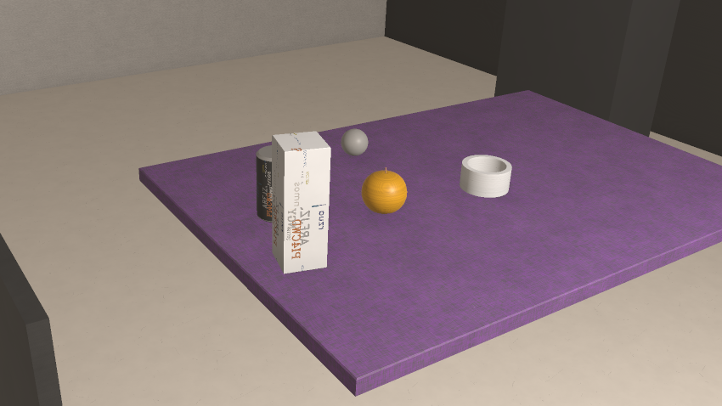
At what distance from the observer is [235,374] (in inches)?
84.36

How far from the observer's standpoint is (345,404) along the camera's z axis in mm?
2054

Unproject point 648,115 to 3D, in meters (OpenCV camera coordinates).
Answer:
(0.889, -0.272, 2.424)

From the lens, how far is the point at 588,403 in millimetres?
2106

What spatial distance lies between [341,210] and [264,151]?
0.608 feet

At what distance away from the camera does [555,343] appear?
234.4 centimetres

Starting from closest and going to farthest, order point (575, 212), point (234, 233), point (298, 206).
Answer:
1. point (298, 206)
2. point (234, 233)
3. point (575, 212)

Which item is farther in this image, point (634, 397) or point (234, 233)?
point (634, 397)

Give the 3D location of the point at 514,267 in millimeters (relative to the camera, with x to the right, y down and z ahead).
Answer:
(248, 104, 1265)

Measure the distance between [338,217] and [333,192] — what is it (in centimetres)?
10.4

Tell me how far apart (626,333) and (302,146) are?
1630 mm

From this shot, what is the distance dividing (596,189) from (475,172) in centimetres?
26.2

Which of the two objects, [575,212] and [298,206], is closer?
[298,206]

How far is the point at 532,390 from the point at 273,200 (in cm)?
122.2

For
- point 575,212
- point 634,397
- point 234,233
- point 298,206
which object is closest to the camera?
point 298,206

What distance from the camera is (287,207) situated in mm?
1161

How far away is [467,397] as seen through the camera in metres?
2.106

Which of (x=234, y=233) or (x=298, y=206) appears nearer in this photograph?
(x=298, y=206)

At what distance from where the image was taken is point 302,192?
115.9cm

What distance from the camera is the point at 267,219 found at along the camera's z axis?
4.443ft

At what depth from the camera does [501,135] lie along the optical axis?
5.894 ft

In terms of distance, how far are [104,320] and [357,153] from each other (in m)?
1.133

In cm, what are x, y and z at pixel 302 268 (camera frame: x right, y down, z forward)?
(-9.1, 10.3, 121.9)
